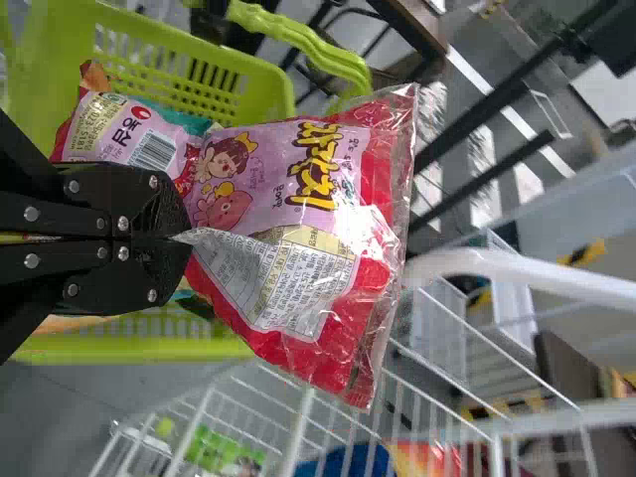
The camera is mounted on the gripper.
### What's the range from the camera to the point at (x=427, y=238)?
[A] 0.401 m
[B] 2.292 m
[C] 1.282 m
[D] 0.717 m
[B] 2.292 m

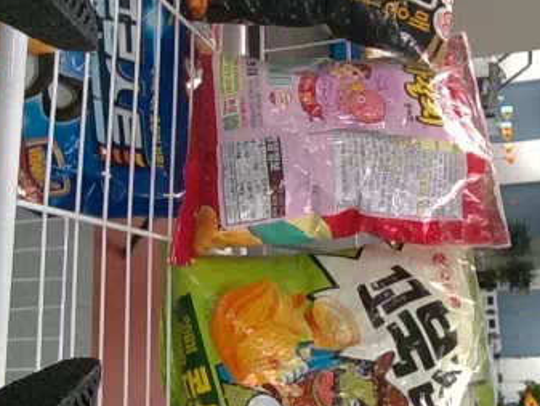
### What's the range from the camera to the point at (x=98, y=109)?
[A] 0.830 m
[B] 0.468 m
[B] 0.468 m

